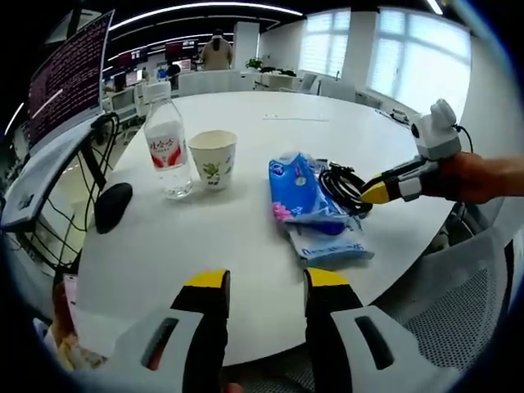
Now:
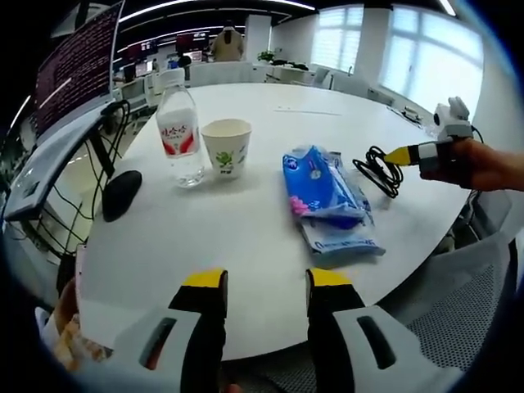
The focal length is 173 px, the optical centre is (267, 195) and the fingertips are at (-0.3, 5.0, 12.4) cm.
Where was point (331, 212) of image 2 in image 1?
[314, 218]
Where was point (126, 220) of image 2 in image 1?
[118, 232]
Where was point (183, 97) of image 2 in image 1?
[170, 110]
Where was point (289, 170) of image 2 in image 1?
[275, 176]
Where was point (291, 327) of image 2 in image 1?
[288, 329]
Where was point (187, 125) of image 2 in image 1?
[173, 138]
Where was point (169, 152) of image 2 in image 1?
[157, 165]
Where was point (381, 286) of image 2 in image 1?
[371, 290]
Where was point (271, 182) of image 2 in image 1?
[258, 192]
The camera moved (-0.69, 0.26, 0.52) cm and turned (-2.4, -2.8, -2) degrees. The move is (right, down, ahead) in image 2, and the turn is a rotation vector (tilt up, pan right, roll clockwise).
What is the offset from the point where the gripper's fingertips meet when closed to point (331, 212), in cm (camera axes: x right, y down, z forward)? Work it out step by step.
Same point in image 1: (314, 218)
Lens distortion: small
Without the rotation = (314, 218) rotated by (2.4, 2.8, 2) degrees = (322, 213)
Shift in x = 322 - 331 = -9 px, too small to triangulate
Depth ≈ 19.5 cm
Right of the camera ≈ 7.7 cm
Down from the camera ≈ 2.1 cm
Offset = (right, down, depth) - fingertips = (7.7, 2.1, 19.5) - (-0.3, 5.0, 12.4) = (8.0, -2.9, 7.1) cm
Between the fingers? no
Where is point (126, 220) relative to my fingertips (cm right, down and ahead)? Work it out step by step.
Same point in image 1: (118, 232)
Lens distortion: too large to triangulate
Depth ≈ 19.5 cm
Right of the camera ≈ -21.2 cm
Down from the camera ≈ 3.8 cm
Offset = (right, down, depth) - fingertips = (-21.2, 3.8, 19.5) - (-0.3, 5.0, 12.4) = (-20.9, -1.2, 7.1) cm
Between the fingers? no
